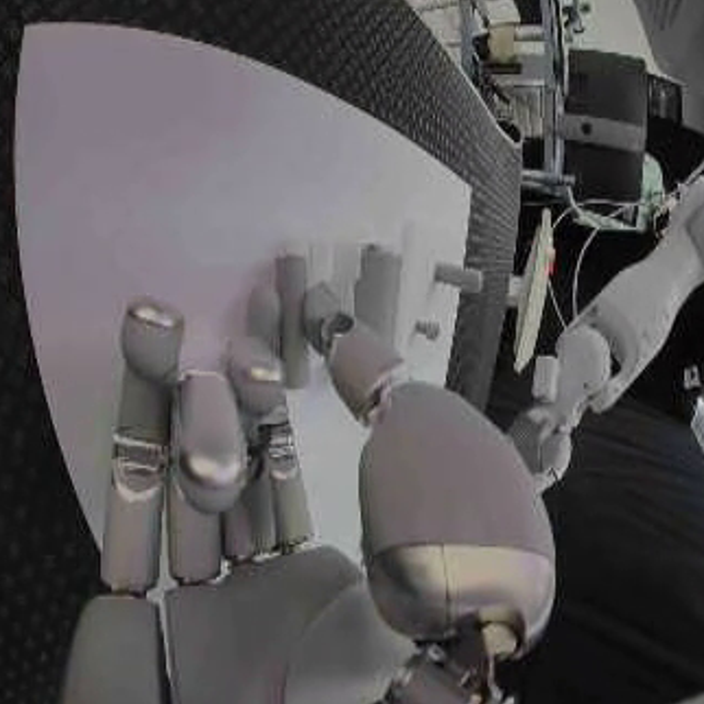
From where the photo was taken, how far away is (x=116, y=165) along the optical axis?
0.244 ft

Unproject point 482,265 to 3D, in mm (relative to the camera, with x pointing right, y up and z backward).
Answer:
(201, 107, -431)

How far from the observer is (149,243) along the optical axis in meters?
0.091

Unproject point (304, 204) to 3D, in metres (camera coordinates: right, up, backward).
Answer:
(-0.023, 0.060, -0.143)

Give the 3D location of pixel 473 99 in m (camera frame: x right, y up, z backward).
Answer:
(0.152, 0.244, -0.301)

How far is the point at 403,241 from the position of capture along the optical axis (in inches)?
8.74

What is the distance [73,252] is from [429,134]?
263 millimetres

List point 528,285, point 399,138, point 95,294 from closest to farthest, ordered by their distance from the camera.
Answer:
point 95,294, point 399,138, point 528,285

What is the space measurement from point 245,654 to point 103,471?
8.9 cm

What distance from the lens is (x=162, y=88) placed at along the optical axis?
7.9cm

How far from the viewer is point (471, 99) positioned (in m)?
0.296

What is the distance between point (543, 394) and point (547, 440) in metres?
0.058

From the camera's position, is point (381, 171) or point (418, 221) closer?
point (381, 171)

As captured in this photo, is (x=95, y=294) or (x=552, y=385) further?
(x=552, y=385)

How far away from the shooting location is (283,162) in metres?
0.128

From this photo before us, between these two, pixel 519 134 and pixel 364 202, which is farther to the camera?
pixel 519 134

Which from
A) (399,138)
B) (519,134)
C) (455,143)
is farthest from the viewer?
(519,134)

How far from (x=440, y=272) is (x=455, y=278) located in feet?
0.053

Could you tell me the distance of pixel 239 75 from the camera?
10.0cm

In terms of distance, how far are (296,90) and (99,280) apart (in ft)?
0.369

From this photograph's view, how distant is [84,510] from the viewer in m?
0.084

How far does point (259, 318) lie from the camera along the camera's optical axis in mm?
129

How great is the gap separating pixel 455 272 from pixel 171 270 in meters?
0.224
